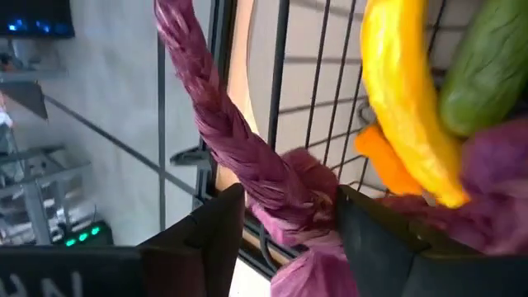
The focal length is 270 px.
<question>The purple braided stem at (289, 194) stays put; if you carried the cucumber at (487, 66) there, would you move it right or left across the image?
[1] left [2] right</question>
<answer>[1]</answer>
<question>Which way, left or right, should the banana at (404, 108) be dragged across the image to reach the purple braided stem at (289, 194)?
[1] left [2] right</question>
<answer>[1]</answer>
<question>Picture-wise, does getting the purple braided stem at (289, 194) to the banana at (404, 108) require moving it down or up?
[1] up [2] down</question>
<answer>[1]</answer>
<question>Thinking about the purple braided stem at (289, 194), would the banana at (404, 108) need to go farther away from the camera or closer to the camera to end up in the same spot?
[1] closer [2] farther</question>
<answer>[1]</answer>
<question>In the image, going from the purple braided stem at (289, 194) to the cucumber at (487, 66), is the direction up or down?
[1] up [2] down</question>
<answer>[1]</answer>
